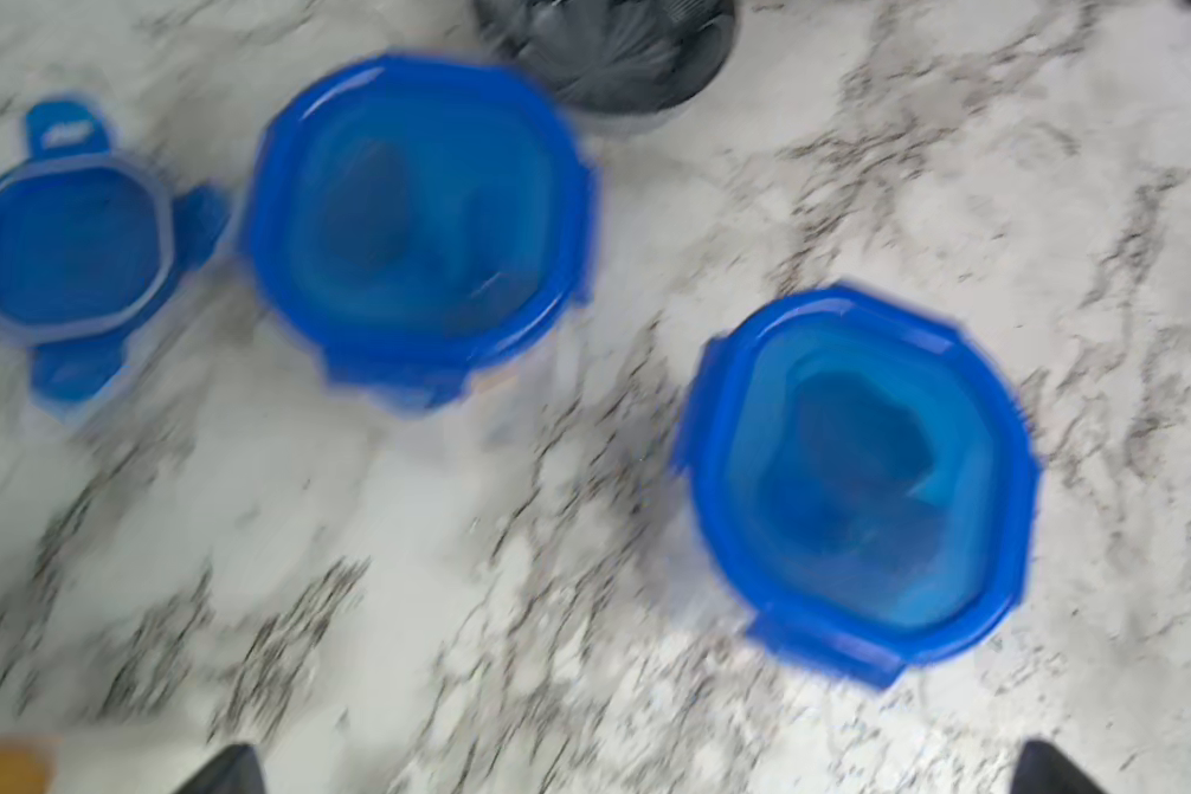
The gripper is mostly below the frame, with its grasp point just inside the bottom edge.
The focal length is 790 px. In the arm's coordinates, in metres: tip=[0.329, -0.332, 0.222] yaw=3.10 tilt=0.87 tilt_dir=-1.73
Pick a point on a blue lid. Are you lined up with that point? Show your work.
Blue lid: pixel (858, 463)
Spot straight below the gripper: (541, 712)
Offset right in the picture ≈ 0.066 m
Offset up in the picture ≈ 0.054 m
Picture right, in the arm's axes = (cos(yaw), sin(yaw)) = (cos(3.10), sin(3.10)) = (-0.999, 0.042)
Picture up, in the arm's axes = (-sin(yaw), cos(yaw)) = (-0.042, -0.999)
Move = offset right * picture right + offset up * picture up = 0.066 * (-0.999, 0.042) + 0.054 * (-0.042, -0.999) = (-0.068, -0.051) m
New position = tip + move = (0.329, -0.332) + (-0.068, -0.051) = (0.261, -0.383) m
Length of the move = sqrt((-0.068)^2 + (-0.051)^2) = 0.085 m
Lined up (within 0.02 m)? 0.085 >= 0.02, so no
